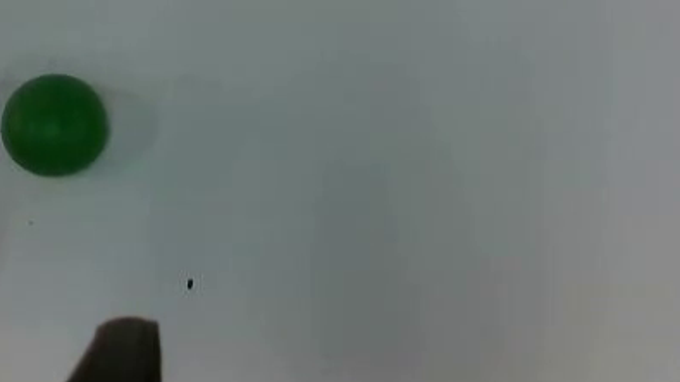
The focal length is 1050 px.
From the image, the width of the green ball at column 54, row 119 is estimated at 0.04 m.
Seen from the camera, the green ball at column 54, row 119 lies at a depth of 0.42 m.
